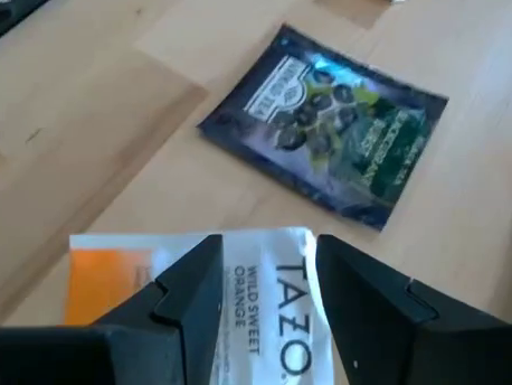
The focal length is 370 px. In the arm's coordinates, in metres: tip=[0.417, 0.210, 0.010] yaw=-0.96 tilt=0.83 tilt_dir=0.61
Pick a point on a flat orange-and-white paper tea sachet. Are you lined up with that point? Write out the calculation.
Flat orange-and-white paper tea sachet: pixel (262, 303)
Where the gripper would land if lowered vertically: (275, 256)
Gap right in the image ≈ -0.005 m
Gap up in the image ≈ -0.014 m
Image right, in the arm's axes = (cos(yaw), sin(yaw)) = (cos(-0.96), sin(-0.96)) = (0.574, -0.819)
Image up, in the arm's axes = (-sin(yaw), cos(yaw)) = (0.819, 0.574)
Move = gap right × image right + gap up × image up = -0.005 × (0.574, -0.819) + (-0.014) × (0.819, 0.574) = (-0.014, -0.004) m
New position = tip + move = (0.417, 0.210) + (-0.014, -0.004) = (0.403, 0.206) m
Distance to move = √((-0.014)² + (-0.004)²) = 0.015 m
Lined up (within 0.02 m)? 0.015 < 0.02, so yes
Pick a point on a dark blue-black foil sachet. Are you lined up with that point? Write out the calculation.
Dark blue-black foil sachet: pixel (331, 125)
Where the gripper would land if lowered vertically: (275, 256)
Gap right in the image ≈ 0.023 m
Gap up in the image ≈ 0.051 m
Image right, in the arm's axes = (cos(yaw), sin(yaw)) = (cos(-0.96), sin(-0.96)) = (0.574, -0.819)
Image up, in the arm's axes = (-sin(yaw), cos(yaw)) = (0.819, 0.574)
Move = gap right × image right + gap up × image up = 0.023 × (0.574, -0.819) + 0.051 × (0.819, 0.574) = (0.055, 0.010) m
New position = tip + move = (0.417, 0.210) + (0.055, 0.010) = (0.472, 0.220) m
Distance to move = √(0.055² + 0.010²) = 0.056 m
Lined up (within 0.02 m)? 0.056 ≥ 0.02, so no
